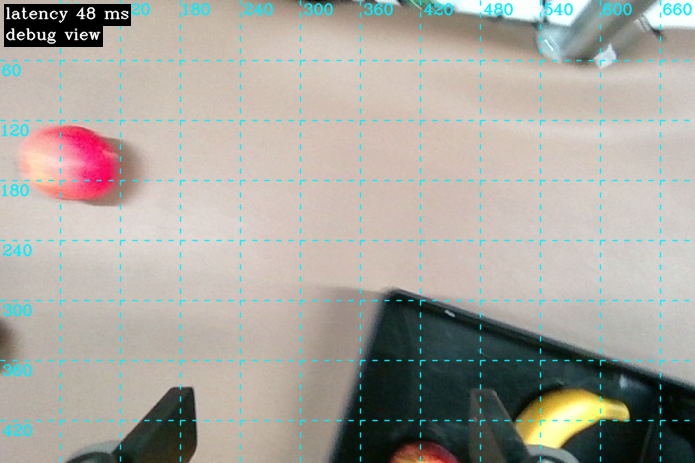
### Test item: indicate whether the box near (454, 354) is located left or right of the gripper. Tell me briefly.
Right.

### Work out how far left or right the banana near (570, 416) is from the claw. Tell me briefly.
Roughly 8.1 inches to the right for the banana near (570, 416).

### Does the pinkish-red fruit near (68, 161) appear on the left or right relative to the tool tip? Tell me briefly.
For the pinkish-red fruit near (68, 161), it's left.

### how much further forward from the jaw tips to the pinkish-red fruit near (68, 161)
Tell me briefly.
It's 11.0 inches.

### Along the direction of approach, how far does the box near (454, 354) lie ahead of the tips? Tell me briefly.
12.1 inches forward.

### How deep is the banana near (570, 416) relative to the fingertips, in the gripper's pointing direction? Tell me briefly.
About 10.3 inches, forward only.

